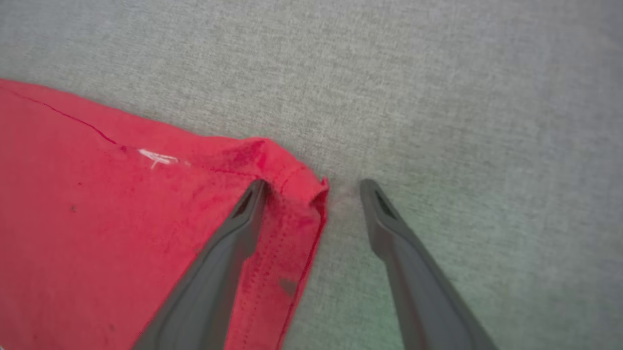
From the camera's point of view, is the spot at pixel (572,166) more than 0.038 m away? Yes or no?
yes
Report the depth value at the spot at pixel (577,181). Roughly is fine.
Roughly 0.09 m.
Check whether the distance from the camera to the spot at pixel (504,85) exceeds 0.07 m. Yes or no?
yes
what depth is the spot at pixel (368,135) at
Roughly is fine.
The depth is 0.10 m.
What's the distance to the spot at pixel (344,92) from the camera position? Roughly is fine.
0.11 m, roughly.
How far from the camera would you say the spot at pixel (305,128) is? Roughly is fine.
The camera is 0.11 m from the spot at pixel (305,128).
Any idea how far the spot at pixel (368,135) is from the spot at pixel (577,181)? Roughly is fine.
It's about 0.09 m.
